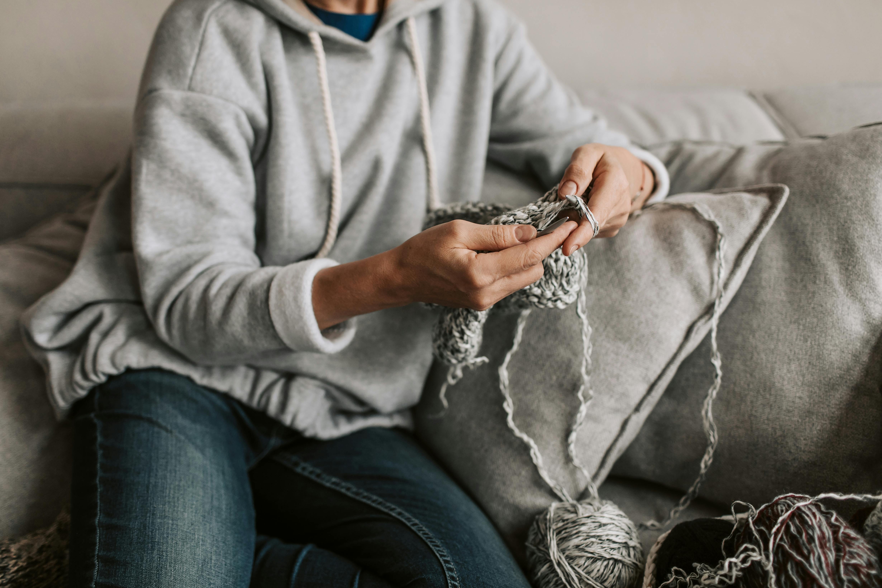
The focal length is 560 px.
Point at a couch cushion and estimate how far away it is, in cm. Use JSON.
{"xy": [623, 355], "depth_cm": 53.1}
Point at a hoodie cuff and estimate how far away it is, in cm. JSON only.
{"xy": [302, 312], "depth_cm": 50.1}
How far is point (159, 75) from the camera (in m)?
0.544
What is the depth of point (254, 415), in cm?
63.6
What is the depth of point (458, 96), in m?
0.661
